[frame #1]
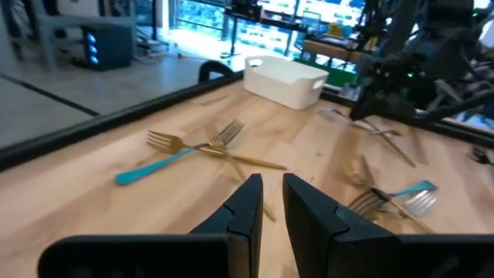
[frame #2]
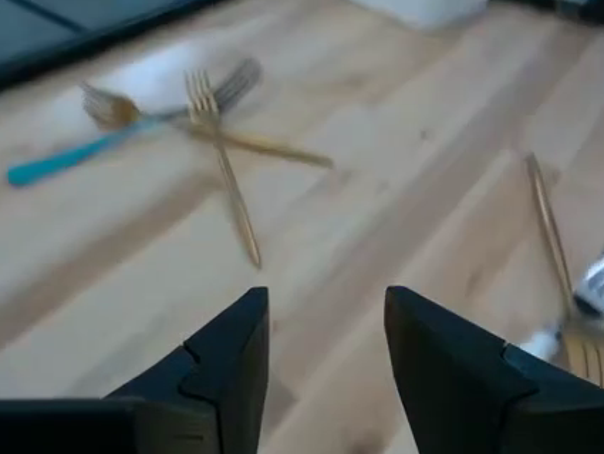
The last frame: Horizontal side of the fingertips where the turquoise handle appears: left
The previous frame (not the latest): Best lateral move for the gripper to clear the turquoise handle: right.
